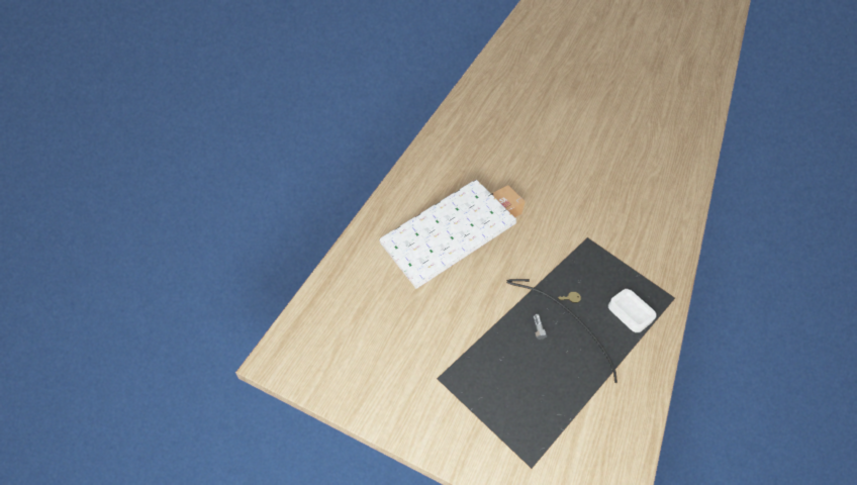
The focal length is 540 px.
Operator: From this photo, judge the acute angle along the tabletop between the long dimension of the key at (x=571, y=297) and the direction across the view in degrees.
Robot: 23
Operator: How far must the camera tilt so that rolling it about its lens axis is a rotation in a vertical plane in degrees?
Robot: 52
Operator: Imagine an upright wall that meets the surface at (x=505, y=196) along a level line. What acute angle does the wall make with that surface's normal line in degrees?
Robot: 0
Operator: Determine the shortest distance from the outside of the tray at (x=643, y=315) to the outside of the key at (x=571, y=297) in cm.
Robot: 6
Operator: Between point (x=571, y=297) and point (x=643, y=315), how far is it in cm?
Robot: 14
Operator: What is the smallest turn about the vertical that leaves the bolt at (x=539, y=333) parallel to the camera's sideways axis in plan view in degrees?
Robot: 84
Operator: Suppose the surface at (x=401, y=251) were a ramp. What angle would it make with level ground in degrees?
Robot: 10
